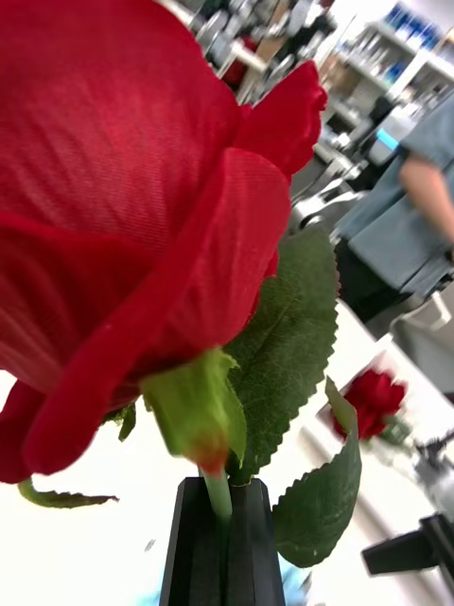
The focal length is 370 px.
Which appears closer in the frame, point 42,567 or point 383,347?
point 42,567

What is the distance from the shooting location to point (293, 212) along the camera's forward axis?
2.068 metres

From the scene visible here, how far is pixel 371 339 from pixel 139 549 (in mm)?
783

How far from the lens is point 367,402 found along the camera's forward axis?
60.7 centimetres

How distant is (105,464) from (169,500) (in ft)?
0.274

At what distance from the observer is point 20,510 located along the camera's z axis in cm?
33.8

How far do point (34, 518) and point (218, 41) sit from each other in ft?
8.485

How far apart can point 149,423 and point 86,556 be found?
157 millimetres

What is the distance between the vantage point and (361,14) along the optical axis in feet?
16.599

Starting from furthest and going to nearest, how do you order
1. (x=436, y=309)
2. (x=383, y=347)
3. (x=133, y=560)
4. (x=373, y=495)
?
(x=436, y=309), (x=383, y=347), (x=373, y=495), (x=133, y=560)

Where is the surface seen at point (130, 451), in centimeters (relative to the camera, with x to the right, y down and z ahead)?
(-11.1, 17.3, 43.1)

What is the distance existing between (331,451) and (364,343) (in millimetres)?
437

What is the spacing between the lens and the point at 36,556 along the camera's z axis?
322 millimetres

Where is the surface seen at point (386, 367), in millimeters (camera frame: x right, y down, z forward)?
(325, 130, 745)

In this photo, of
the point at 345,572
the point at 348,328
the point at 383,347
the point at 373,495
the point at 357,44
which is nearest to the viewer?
the point at 345,572

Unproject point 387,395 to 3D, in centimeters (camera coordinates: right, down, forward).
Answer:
(26.5, 15.0, 60.3)

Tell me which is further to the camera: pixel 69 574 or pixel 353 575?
pixel 353 575

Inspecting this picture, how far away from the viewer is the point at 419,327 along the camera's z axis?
73.37 inches

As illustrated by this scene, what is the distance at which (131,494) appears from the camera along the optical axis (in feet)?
1.312

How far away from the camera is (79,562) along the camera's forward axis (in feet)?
1.101

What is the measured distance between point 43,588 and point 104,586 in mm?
52

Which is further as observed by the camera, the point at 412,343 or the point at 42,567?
the point at 412,343

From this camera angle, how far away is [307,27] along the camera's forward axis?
3092mm
